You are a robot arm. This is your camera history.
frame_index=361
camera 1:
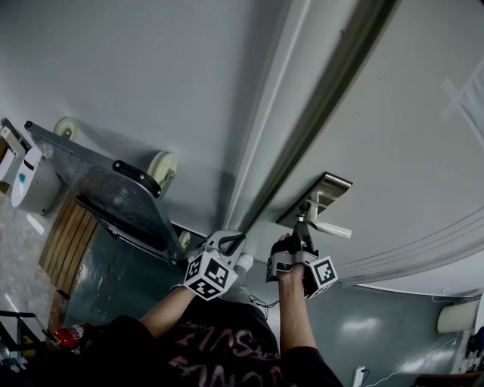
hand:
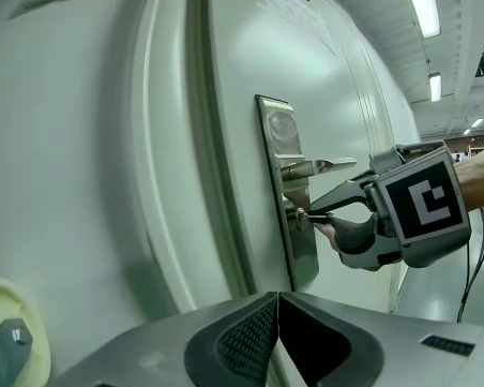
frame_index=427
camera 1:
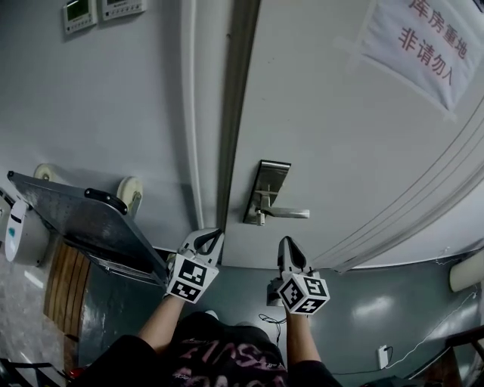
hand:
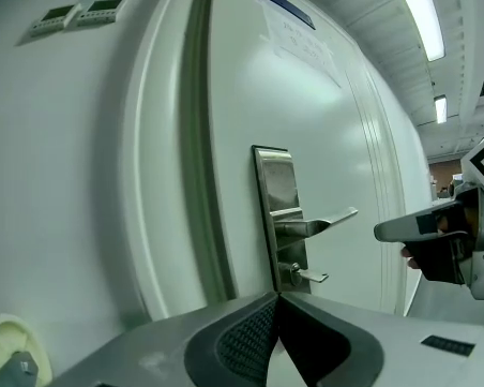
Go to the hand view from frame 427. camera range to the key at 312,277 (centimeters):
21.2
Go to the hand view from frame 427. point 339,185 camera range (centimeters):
32.8
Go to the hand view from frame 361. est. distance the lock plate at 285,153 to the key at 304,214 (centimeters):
10.1
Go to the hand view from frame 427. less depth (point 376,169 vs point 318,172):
point 318,172
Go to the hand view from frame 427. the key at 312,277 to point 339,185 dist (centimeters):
22.3
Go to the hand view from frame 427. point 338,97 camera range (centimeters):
41.3
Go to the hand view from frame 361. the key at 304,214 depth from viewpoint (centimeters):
24.3
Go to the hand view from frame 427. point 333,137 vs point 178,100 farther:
point 333,137
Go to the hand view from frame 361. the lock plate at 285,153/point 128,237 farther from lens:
lock plate at 285,153
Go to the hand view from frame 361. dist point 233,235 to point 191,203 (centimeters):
6.5
